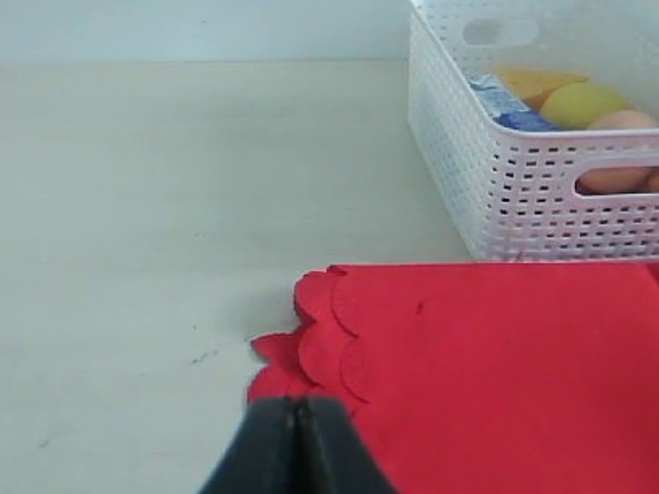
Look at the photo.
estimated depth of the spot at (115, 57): 65 cm
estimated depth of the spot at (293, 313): 40 cm
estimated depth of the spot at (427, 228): 47 cm
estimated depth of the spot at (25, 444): 33 cm
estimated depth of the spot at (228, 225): 46 cm
